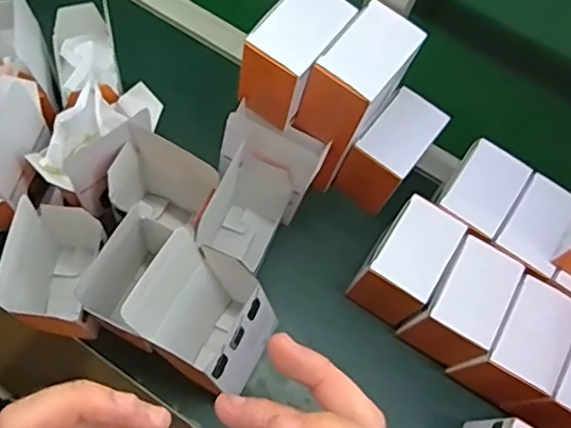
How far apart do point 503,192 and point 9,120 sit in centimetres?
50.8

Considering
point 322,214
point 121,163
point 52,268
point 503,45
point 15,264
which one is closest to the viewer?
point 15,264

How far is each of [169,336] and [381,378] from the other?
27.0cm

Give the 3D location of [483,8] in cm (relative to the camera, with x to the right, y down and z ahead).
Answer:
(33.1, -34.6, 105.8)

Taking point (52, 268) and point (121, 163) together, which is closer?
point (121, 163)

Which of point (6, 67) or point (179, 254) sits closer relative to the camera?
point (179, 254)

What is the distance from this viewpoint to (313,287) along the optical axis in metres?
0.774

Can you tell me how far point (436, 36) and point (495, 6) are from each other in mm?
105

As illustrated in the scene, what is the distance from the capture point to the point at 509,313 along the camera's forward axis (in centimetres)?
61.5

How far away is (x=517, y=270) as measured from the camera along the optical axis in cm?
63.2

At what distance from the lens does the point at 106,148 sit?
0.570 meters

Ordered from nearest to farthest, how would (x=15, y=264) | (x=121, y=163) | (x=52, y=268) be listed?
(x=15, y=264)
(x=121, y=163)
(x=52, y=268)

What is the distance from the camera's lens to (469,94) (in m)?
1.152

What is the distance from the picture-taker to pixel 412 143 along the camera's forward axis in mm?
671

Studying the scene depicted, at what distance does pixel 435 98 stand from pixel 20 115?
799 mm

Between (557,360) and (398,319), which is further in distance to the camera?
(398,319)

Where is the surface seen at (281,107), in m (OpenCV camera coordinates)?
(-0.005, -0.106, 0.612)

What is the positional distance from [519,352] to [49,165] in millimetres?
476

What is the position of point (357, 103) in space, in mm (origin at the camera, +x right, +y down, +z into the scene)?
(65, -101, 572)

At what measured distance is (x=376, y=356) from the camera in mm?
743

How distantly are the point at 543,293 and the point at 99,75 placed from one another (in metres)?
0.495

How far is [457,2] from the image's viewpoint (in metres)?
1.061

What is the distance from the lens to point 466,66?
1.128 m
